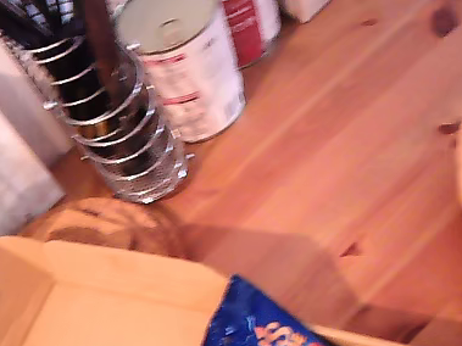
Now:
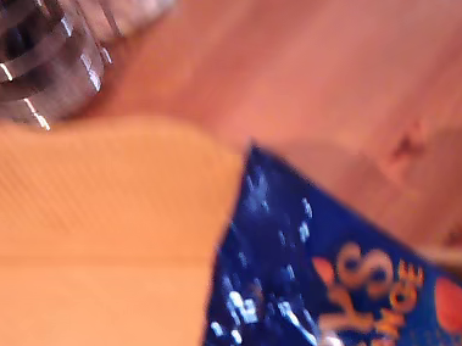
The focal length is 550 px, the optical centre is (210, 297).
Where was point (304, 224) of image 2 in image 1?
[253, 312]
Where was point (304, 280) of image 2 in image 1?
[249, 336]
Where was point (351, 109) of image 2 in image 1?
[327, 218]
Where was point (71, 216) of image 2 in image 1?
[155, 284]
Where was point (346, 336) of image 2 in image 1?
out of view
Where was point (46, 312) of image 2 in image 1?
[138, 324]
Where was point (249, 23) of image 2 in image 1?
[280, 146]
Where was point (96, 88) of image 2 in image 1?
[180, 180]
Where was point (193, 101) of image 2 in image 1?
[236, 196]
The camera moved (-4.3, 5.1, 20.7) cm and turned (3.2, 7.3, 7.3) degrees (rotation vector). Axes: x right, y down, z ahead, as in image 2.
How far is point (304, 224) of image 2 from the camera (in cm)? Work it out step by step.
In image 1: (253, 312)
Lens distortion: small
Corrected for the turn = (253, 312) rotated by (-3.2, -7.3, -7.3) degrees = (187, 342)
Parallax in y = 342 - 224 = 118 px
Pixels from centre = 342 - 297 = 45 px
Depth = (focal length · move down - pixels from centre · move ahead) / parallax = (550 · 5.1 - 45 · 20.7) / 118 = (2805 - 931.5) / 118 = 1873.5 / 118 = 15.9 cm
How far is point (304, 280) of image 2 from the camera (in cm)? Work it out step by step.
In image 1: (249, 336)
Lens distortion: small
Corrected for the turn = (249, 336) rotated by (-3.2, -7.3, -7.3) degrees = (186, 366)
Parallax in x = 186 - 304 = -118 px
Pixels from centre = 186 - 210 = -24 px
Depth = (focal length · move right - pixels from centre · move ahead) / parallax = (550 · (-4.3) - (-24) · 20.7) / (-118) = (-2365 - (-496.8)) / (-118) = -1868.2 / (-118) = 15.8 cm
